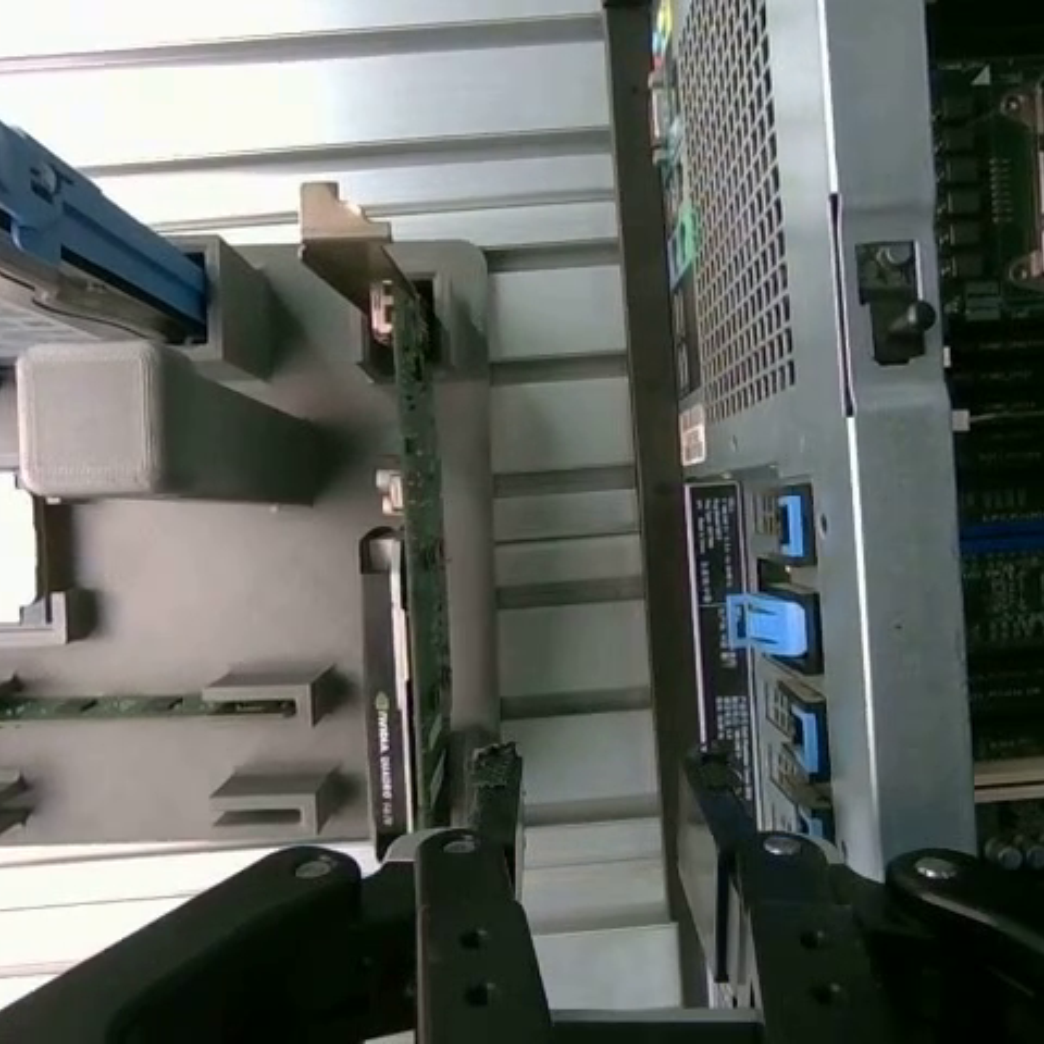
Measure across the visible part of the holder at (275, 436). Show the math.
True span ≈ 2.8 cm
Edge pixels: (177, 497), (180, 353)
Apparent span = √((180 - 177)² + (497 - 353)²) = 144 px
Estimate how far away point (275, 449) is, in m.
0.252
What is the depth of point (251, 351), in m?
0.281
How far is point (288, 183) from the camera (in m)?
0.302
